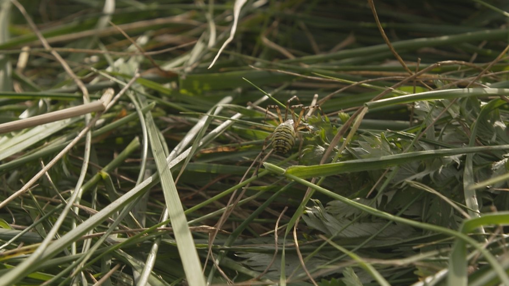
Does pixel x=438, y=162 lie farther from the camera than pixel x=231, y=141? Reply YES or NO.
NO.
Length of the straight line joining the spider at pixel x=287, y=126 and pixel x=307, y=155?
Somewhere around 14 mm.
Find the distance between pixel x=342, y=213 and the camera.
The depth is 250 mm.
the depth at the spider?
Estimated at 268 mm.
Any idea how far pixel x=231, y=141 is from pixel x=342, y=213?
Just about 70 mm.
